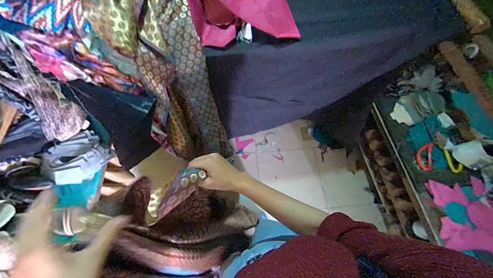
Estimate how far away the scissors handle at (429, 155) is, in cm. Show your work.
Endpoints: (428, 143), (426, 170)
Actual span ≈ 10.3 cm
Span in pixels = √((428 - 426)² + (170 - 143)²) = 27 px
Focal length ≈ 220 px
Distance from the camera = focal length · actual span / span in pixels = 220 · 10.3 / 27 = 83.9 cm
